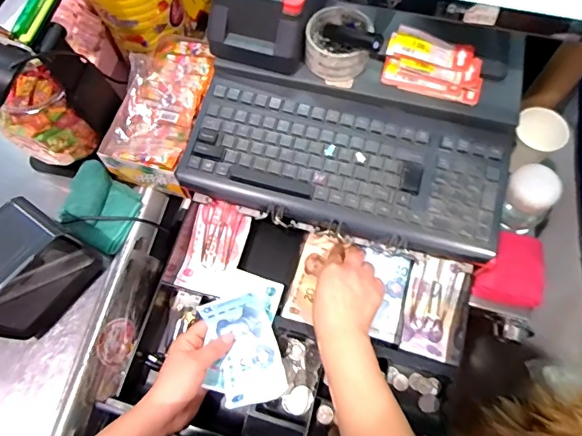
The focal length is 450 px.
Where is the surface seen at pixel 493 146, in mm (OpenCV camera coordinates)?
(245, -87, 554)

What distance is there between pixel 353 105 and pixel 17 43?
403 millimetres

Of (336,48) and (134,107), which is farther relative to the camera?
(134,107)

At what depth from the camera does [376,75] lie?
1.911ft

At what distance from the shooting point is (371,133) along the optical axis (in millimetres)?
566

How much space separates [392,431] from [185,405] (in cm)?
21.1

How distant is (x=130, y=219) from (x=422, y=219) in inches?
16.04

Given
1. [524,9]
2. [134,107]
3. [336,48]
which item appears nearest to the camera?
[524,9]

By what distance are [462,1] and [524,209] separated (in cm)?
27.1

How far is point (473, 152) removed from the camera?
21.78 inches

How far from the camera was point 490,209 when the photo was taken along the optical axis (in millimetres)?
531

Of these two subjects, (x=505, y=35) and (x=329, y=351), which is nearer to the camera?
(x=329, y=351)

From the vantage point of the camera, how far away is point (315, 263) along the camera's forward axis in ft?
2.02

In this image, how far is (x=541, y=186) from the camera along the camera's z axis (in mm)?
579

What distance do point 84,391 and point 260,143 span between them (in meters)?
0.39

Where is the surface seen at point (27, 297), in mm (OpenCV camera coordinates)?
(-378, 114, 632)

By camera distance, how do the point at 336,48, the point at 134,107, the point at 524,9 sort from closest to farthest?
the point at 524,9 < the point at 336,48 < the point at 134,107

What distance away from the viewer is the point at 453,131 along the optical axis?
0.56 metres

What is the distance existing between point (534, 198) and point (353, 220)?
0.778 ft

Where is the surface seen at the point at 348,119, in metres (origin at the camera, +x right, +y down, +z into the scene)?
(0.073, -0.126, 0.572)

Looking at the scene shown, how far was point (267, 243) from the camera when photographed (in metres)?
0.64

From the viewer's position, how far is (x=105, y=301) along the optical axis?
2.025 ft

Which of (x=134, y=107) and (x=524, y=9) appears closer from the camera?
(x=524, y=9)
